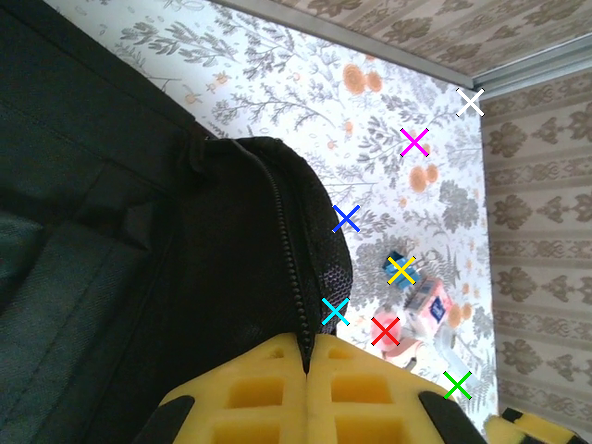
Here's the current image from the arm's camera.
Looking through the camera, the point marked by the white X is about 0.658 m away.
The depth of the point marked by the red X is 0.473 m.
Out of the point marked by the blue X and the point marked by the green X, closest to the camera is the point marked by the blue X.
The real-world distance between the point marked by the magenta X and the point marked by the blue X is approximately 0.191 m.
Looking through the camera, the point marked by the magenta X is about 0.549 m away.
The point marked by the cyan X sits 0.097 m from the camera.
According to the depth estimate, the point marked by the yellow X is 0.491 m from the camera.
